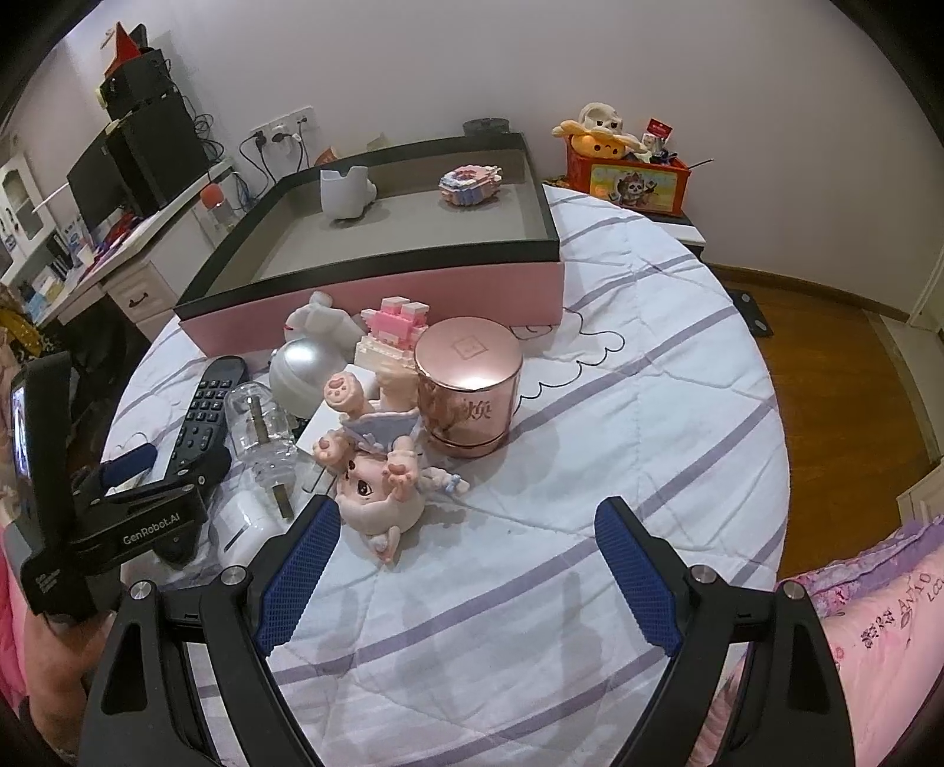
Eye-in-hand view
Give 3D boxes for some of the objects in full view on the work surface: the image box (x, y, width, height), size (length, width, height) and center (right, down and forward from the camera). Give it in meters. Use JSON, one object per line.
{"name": "rose gold metallic jar", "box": [415, 317, 108, 141], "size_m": [0.046, 0.042, 0.047], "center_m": [0.001, 0.004, 0.165]}

